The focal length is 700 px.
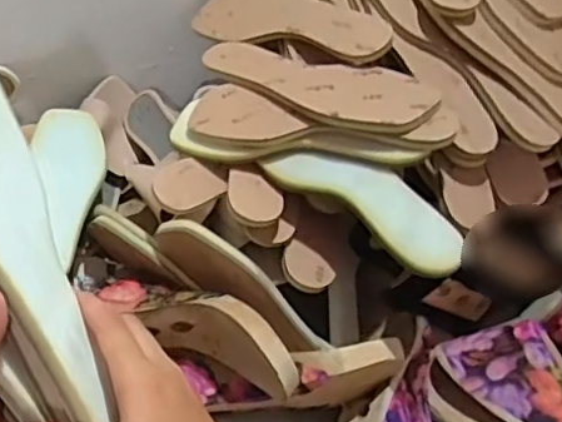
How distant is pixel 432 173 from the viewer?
703 millimetres

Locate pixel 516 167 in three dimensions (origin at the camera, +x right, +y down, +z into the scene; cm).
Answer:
(22.0, -4.1, 74.1)

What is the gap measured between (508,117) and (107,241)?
403 millimetres

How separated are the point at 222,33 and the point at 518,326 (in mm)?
428

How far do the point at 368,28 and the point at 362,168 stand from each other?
0.480 ft

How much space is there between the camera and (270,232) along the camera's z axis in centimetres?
68.3

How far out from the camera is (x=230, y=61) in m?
0.731

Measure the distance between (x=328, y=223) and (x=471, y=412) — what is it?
227mm

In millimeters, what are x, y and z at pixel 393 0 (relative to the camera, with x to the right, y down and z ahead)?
(104, -207, 732)

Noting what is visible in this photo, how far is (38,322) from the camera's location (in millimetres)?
322

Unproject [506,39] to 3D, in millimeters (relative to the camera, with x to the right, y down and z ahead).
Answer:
(200, -158, 707)

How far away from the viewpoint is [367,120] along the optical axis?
2.077 feet

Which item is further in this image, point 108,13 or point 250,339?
point 108,13

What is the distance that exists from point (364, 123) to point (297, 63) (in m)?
0.122

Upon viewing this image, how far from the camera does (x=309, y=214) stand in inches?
29.28

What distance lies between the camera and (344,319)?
76.2cm

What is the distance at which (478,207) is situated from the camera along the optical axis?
0.701m

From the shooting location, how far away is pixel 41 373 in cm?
32.8

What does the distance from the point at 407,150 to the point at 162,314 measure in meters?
0.263
